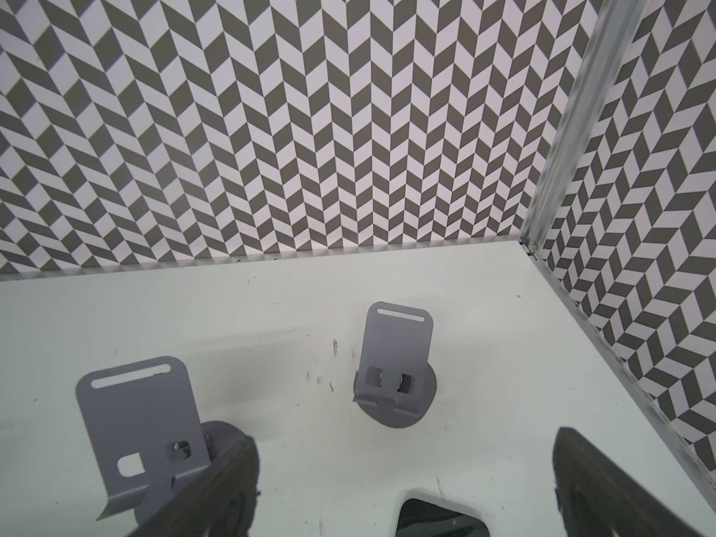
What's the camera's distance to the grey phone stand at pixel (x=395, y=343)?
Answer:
10 inches
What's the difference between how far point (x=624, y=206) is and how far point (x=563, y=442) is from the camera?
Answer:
10 inches
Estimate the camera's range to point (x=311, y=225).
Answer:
18 inches
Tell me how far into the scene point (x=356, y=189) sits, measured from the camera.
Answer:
17 inches
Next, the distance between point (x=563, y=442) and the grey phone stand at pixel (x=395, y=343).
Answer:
7 inches
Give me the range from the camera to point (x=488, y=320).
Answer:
14 inches
